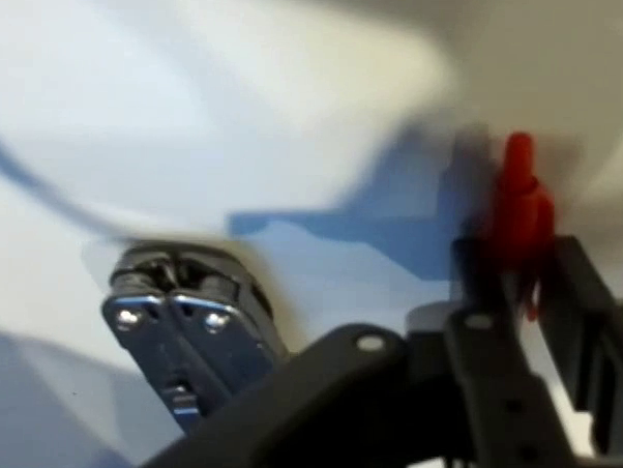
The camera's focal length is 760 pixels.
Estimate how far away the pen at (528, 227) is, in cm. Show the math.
Physical size ~ 1.4 cm
Edges: (487, 218), (553, 233)
Apparent size = sqrt((553 - 487)**2 + (233 - 218)**2) = 68 px
Distance from the camera = focal length * physical size / apparent size = 760 * 1.4 / 68 = 15.6 cm
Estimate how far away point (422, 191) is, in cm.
16.2
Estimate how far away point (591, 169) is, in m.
0.159
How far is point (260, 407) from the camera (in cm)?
10.5
